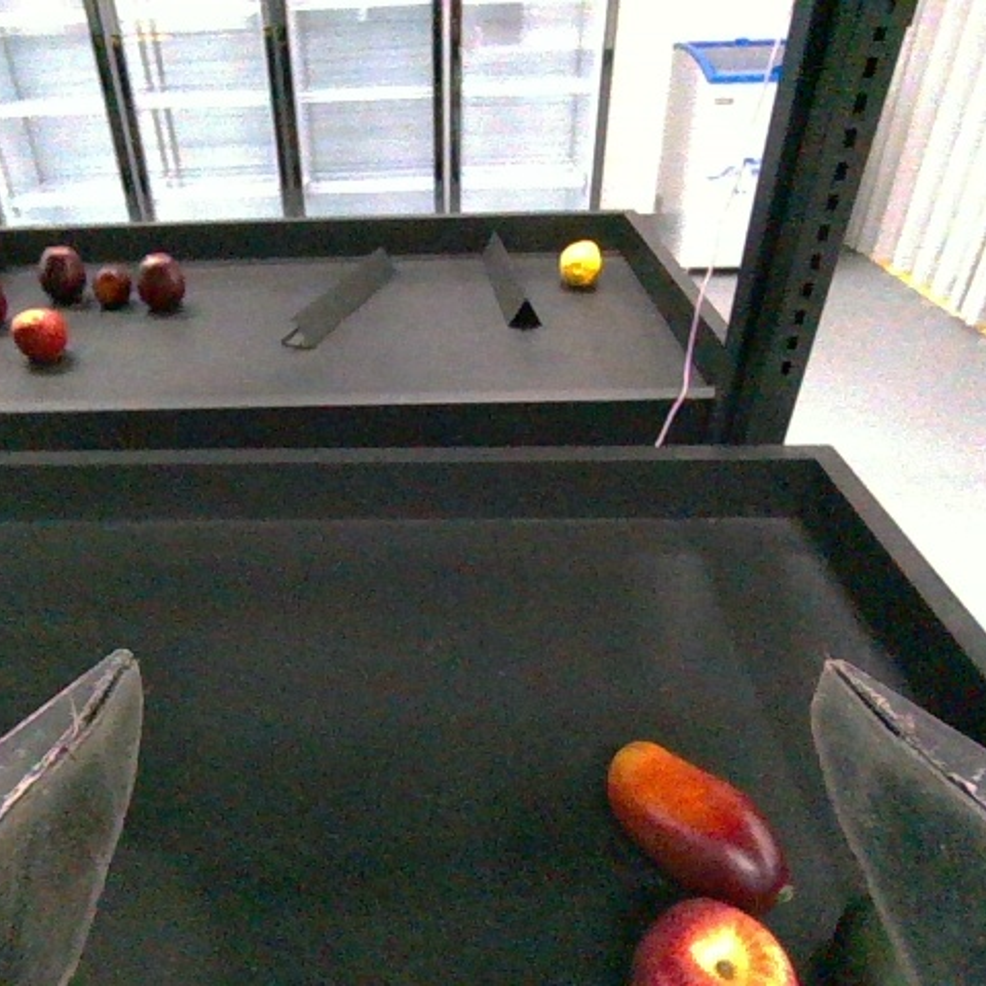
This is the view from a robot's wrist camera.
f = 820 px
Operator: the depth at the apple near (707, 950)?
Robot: 0.398 m
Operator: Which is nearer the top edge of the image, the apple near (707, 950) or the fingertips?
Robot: The fingertips
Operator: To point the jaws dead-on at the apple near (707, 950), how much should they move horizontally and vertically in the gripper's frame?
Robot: Right 0.138 m, down 0.320 m
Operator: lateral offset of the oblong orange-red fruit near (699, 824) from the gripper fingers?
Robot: Right 0.160 m
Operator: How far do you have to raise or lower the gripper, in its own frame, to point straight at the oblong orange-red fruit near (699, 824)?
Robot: Down 0.329 m
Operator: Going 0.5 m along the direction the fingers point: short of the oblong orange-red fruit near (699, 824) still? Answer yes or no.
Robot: No
